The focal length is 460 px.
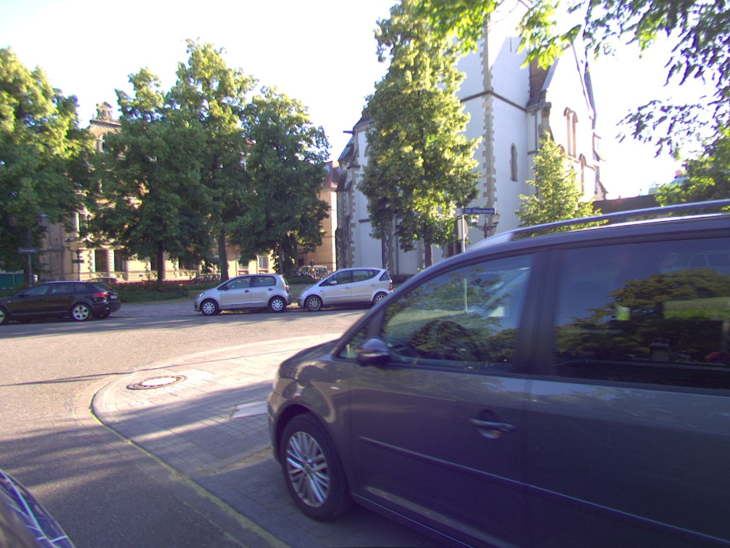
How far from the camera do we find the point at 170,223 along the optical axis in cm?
2425

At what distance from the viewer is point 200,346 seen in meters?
10.4

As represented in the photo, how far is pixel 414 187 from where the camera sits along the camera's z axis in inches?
888

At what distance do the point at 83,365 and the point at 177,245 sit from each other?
1683 centimetres

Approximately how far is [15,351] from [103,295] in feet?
22.6

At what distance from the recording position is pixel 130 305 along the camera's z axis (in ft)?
74.8

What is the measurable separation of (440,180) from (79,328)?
15092 millimetres

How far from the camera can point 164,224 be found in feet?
81.8

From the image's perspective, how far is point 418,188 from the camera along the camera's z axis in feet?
70.6

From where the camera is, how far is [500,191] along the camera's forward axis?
2991cm

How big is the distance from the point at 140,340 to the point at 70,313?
681 cm

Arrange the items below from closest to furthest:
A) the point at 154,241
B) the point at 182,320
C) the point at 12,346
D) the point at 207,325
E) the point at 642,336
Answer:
the point at 642,336 < the point at 12,346 < the point at 207,325 < the point at 182,320 < the point at 154,241

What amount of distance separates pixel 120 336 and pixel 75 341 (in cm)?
96

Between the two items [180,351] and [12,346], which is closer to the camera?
[180,351]

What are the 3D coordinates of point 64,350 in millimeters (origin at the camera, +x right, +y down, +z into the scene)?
(-6467, 1596, 10073)

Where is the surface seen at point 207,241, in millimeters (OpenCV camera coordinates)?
(-9215, -1866, 27153)

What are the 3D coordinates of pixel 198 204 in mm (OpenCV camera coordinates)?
(-9852, -4026, 27409)

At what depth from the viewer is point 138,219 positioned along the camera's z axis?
2402 cm

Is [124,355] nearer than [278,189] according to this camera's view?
Yes

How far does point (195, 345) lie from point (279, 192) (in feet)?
42.4

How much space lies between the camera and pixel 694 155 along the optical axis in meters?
13.8

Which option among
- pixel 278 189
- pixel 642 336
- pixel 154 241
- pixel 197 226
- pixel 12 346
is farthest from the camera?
pixel 197 226

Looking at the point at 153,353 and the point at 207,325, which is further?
the point at 207,325
